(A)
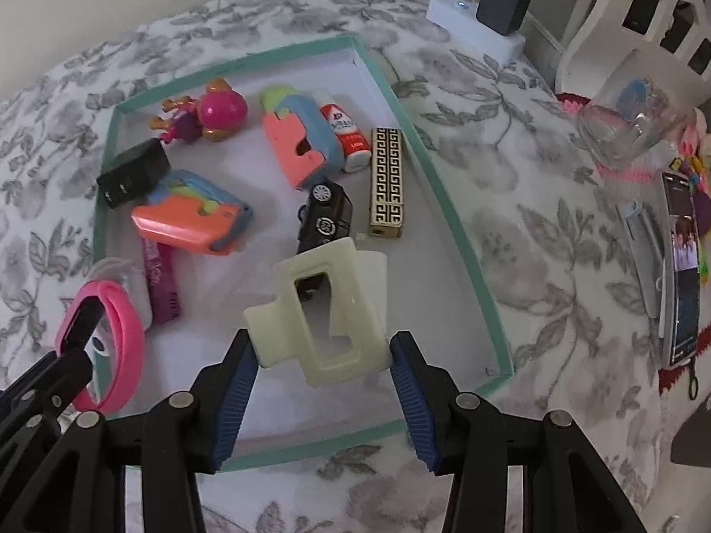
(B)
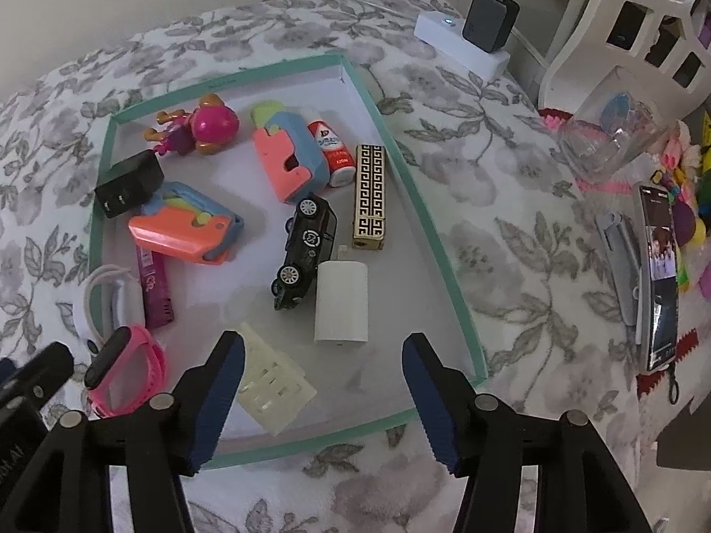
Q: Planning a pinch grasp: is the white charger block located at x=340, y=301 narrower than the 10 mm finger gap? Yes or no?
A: No.
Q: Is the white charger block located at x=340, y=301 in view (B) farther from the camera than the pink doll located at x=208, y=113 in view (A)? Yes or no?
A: No.
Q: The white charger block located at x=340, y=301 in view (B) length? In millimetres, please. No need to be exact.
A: 42 mm.
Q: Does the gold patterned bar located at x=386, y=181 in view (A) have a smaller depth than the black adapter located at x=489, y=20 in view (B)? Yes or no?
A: Yes.
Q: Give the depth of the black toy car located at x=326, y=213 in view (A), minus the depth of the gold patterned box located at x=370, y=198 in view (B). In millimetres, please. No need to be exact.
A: -38 mm.
